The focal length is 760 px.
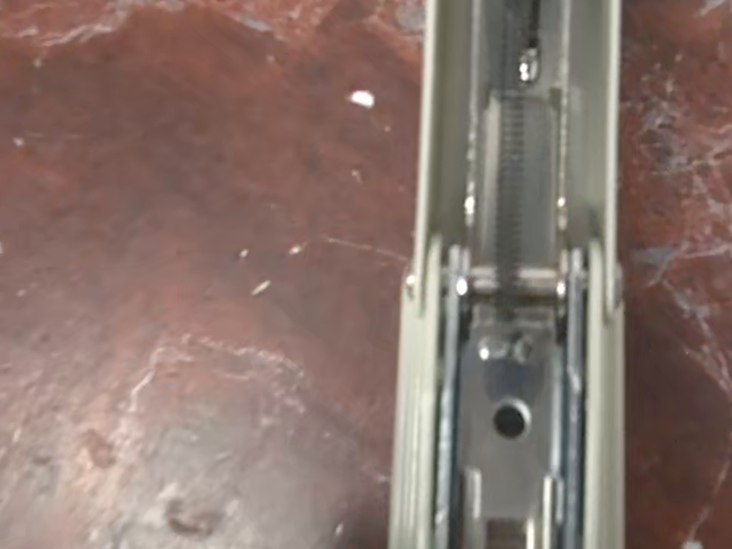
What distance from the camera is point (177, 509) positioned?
0.406ft

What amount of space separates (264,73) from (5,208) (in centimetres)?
4.6

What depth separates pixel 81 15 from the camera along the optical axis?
13.0cm

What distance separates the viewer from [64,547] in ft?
0.417

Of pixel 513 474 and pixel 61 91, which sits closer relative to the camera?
pixel 513 474

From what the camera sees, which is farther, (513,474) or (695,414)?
(695,414)

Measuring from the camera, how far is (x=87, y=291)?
12.8 centimetres

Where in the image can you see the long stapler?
(520, 150)

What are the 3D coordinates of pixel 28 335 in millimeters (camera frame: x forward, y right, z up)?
(130, -52, -9)

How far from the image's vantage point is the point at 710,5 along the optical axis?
0.361 ft

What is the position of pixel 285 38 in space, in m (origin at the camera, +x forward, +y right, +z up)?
(0.123, -0.012, 0.035)

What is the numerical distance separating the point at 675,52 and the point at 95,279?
0.097m

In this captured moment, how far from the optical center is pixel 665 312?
11.0 centimetres

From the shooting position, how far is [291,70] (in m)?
0.123

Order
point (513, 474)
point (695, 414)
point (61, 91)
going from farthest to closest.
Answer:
point (61, 91) → point (695, 414) → point (513, 474)

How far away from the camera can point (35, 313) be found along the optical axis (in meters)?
0.130

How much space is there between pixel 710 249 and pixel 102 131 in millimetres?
97
